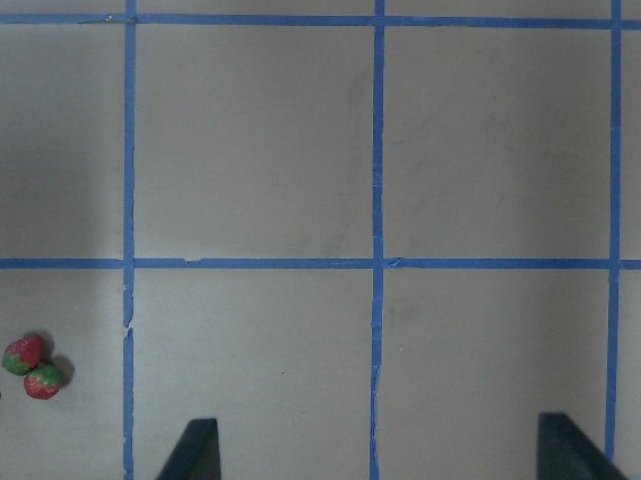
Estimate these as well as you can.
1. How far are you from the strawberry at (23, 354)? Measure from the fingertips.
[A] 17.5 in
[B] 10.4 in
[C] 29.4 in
A
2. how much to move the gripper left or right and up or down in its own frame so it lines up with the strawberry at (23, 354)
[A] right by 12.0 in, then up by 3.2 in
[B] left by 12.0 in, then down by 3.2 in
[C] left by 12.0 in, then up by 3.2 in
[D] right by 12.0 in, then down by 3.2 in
B
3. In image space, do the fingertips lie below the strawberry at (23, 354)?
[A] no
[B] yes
B
